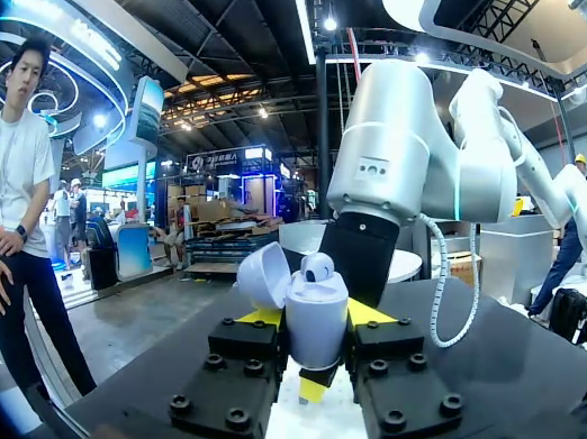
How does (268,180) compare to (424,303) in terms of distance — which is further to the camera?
(268,180)

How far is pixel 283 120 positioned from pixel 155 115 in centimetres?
358.0

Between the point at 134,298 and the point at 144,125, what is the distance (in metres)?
2.18

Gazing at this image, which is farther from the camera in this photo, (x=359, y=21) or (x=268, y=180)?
(x=268, y=180)

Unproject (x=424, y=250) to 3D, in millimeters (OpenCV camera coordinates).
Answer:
(572, 144, 922)

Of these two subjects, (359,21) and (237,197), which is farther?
(237,197)

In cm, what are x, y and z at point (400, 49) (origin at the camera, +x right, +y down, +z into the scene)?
(150.8, -248.2, 252.8)

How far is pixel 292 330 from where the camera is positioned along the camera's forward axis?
92 millimetres

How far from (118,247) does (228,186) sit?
10.712ft

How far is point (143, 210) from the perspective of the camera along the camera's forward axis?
9.461 ft

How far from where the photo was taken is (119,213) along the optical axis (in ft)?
8.48

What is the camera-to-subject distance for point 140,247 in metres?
2.59

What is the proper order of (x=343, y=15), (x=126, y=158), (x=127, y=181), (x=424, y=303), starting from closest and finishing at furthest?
(x=424, y=303) < (x=343, y=15) < (x=126, y=158) < (x=127, y=181)

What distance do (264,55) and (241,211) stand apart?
11.359 feet

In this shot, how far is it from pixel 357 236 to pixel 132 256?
10.120ft

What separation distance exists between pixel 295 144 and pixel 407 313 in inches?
224.79

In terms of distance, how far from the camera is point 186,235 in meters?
3.23

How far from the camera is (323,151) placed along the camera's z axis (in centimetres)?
264.3

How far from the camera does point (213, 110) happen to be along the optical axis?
5442mm

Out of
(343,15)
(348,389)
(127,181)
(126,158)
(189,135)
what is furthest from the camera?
(189,135)

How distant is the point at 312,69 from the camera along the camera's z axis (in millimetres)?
4458

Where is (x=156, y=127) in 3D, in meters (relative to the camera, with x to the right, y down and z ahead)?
(-2.024, -1.303, 2.849)

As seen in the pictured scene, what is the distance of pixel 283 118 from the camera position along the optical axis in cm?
568.4
